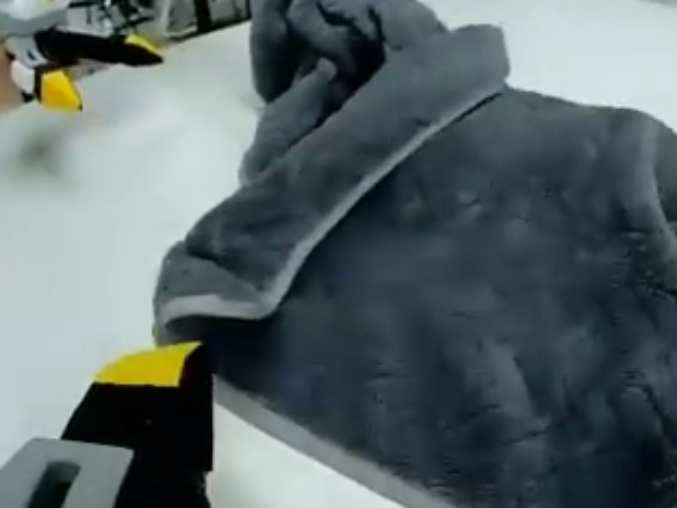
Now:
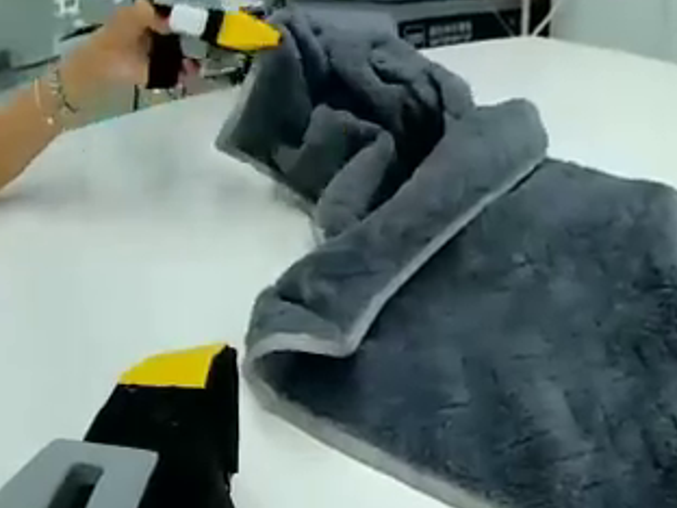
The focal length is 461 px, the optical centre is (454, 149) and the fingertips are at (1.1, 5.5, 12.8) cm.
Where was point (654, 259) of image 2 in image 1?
[621, 198]
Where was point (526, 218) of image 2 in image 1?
[474, 151]
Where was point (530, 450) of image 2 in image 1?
[476, 429]
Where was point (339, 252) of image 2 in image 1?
[257, 197]
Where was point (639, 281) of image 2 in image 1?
[604, 224]
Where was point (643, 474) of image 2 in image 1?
[609, 458]
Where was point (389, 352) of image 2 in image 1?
[314, 312]
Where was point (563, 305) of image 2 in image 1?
[516, 252]
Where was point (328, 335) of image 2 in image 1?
[241, 295]
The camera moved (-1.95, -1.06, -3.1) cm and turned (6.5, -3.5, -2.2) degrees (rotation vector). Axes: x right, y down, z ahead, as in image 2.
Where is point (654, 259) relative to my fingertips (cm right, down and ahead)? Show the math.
In image 1: (621, 198)
Lens distortion: too large to triangulate
Estimated depth ≈ 23.3 cm
Right of the camera ≈ 11.0 cm
Down from the camera ≈ 6.1 cm
From the fingertips = (right, down, depth) − fingertips = (11.0, 6.1, 23.3) − (1.1, 5.5, 12.8) = (9.9, 0.6, 10.5) cm
Between the fingers? no
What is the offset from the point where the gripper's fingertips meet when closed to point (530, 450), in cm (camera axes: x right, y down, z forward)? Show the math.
In image 1: (476, 429)
Lens distortion: too large to triangulate
Estimated depth ≈ 15.5 cm
Right of the camera ≈ 3.0 cm
Down from the camera ≈ 12.1 cm
From the fingertips = (right, down, depth) − fingertips = (3.0, 12.1, 15.5) − (1.1, 5.5, 12.8) = (1.9, 6.6, 2.7) cm
Between the fingers? no
